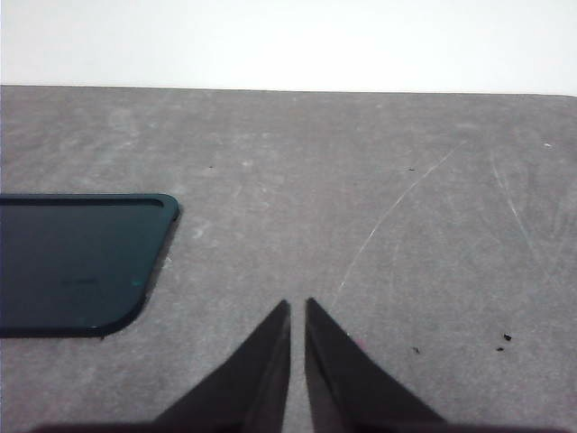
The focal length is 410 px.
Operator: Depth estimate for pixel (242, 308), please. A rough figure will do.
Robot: 0.28 meters.
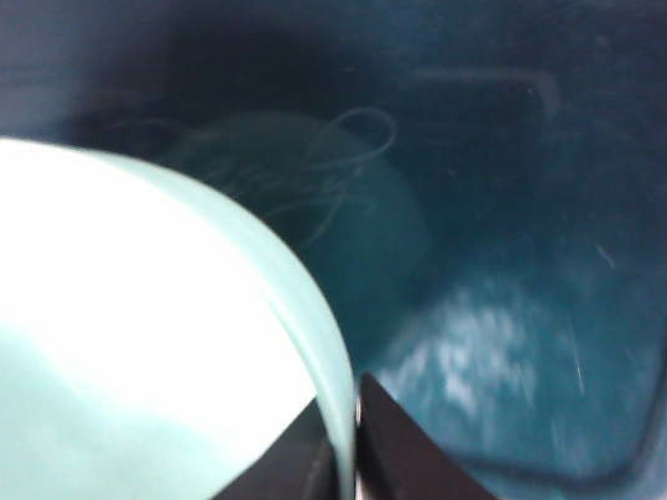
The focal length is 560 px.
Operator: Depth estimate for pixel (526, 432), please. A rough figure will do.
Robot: 0.16 meters.
